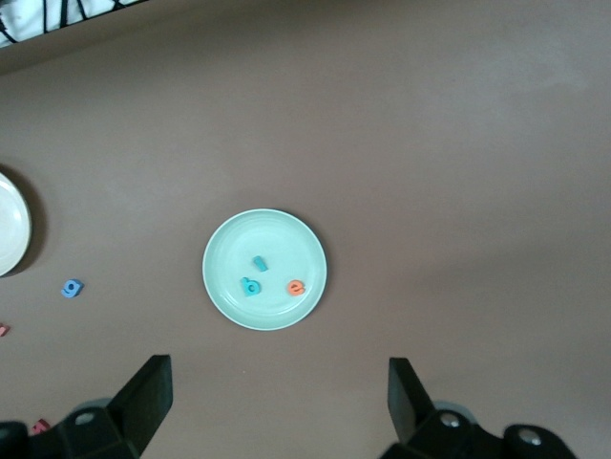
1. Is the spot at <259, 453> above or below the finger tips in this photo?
Below.
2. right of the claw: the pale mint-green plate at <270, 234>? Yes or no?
No.
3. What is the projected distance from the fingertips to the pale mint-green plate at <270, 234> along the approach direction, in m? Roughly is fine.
0.44 m.
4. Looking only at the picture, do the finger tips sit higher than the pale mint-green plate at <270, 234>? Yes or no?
No.
